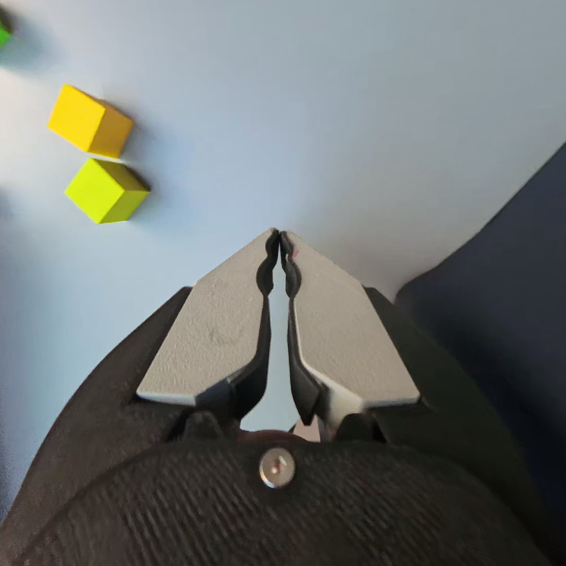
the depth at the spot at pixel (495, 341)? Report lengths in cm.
The depth is 12.6cm.

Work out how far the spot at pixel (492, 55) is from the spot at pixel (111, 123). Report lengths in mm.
Somewhere around 201mm.

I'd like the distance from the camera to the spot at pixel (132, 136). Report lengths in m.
Its depth is about 0.171m.

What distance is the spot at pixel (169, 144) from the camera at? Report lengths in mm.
170mm from the camera.

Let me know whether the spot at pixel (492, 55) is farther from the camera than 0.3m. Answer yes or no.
no

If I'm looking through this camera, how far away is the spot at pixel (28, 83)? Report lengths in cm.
16.8cm or so.

